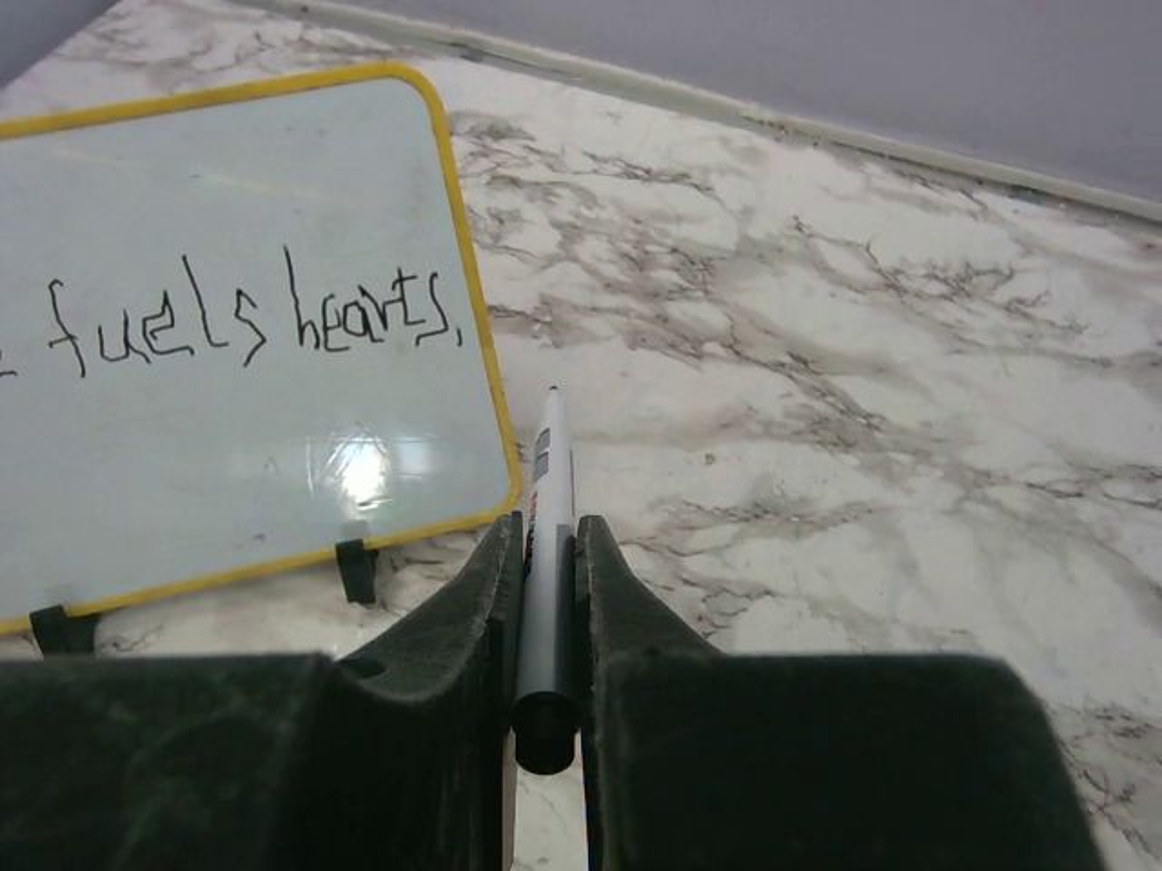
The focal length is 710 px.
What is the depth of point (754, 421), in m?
0.415
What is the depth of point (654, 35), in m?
0.561
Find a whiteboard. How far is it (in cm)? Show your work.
Pixel: (251, 376)
Opposite edges: (166, 99), (265, 571)
Apparent size = √((265 - 166)² + (571 - 99)²) = 482 px
Actual size ≈ 21.1 cm
Depth = focal length × actual size / apparent size = 710 × 21.1 / 482 = 31.1 cm
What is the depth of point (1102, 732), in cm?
32.9
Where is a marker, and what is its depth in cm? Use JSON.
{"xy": [547, 708], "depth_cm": 9.5}
